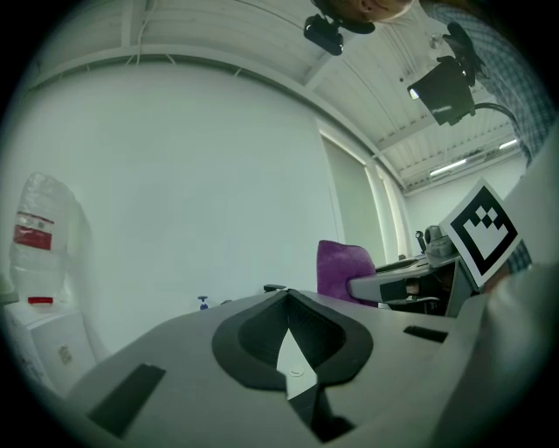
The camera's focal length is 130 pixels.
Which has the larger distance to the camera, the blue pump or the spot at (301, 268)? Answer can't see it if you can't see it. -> The spot at (301, 268) sits farther back.
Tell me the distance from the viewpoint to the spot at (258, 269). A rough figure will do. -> About 61 cm.
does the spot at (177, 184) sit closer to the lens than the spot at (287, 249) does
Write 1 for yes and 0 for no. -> 1
